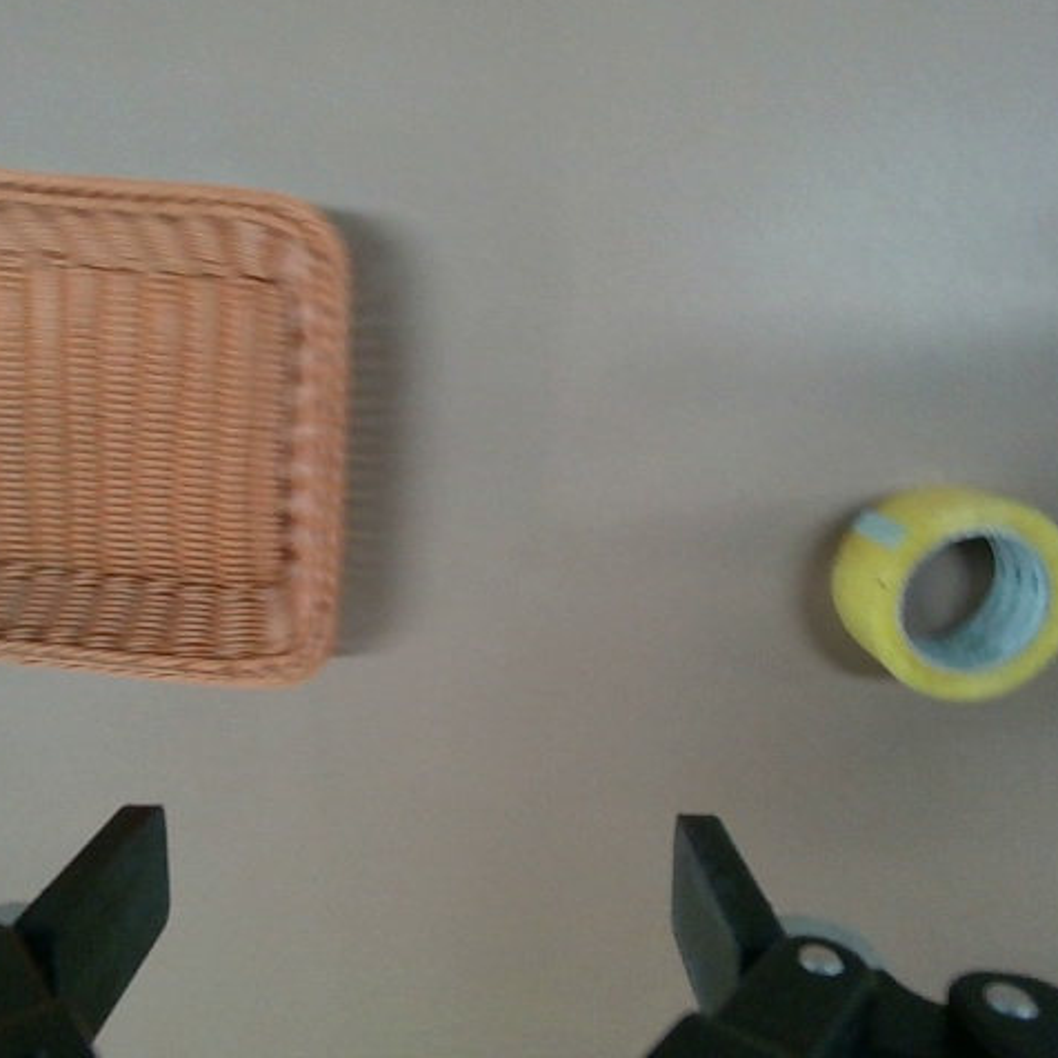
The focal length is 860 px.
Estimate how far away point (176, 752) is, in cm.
53.0
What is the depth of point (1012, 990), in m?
0.10
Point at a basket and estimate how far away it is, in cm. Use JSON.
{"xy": [52, 396], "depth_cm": 47.8}
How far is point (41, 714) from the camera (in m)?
0.53
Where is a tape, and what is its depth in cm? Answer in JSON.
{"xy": [1019, 625], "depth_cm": 46.4}
